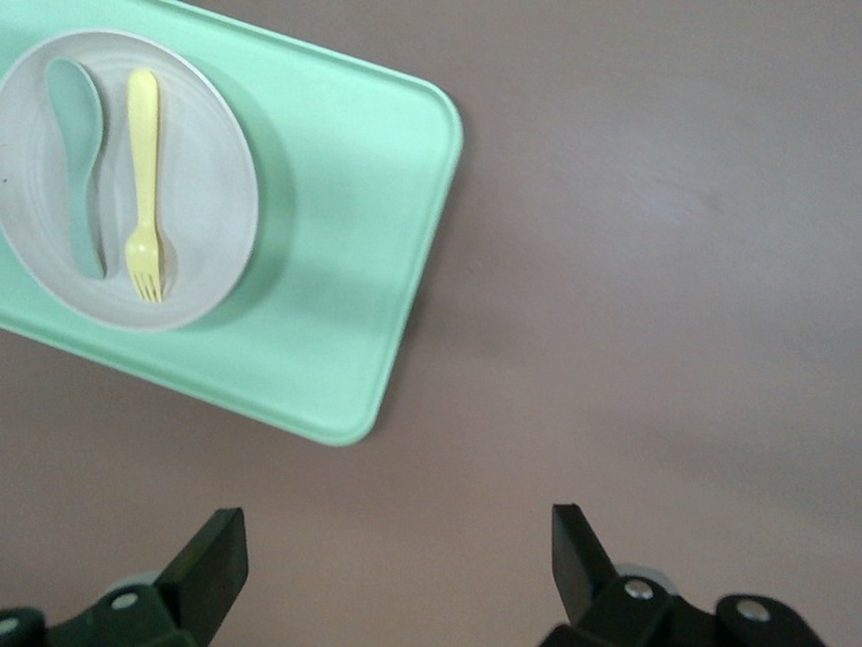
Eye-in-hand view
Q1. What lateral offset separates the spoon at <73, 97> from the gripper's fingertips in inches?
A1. 8.8 inches left

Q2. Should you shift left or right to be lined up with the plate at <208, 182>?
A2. Left

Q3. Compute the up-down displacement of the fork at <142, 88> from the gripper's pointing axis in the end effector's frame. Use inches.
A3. 7.6 inches up

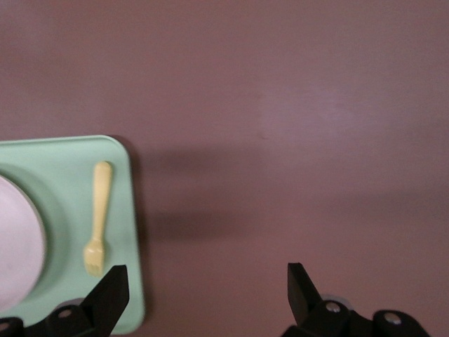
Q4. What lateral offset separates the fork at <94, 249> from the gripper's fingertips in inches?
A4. 6.4 inches left

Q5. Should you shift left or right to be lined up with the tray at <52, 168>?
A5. Left

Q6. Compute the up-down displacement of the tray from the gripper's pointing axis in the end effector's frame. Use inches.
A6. 1.5 inches up

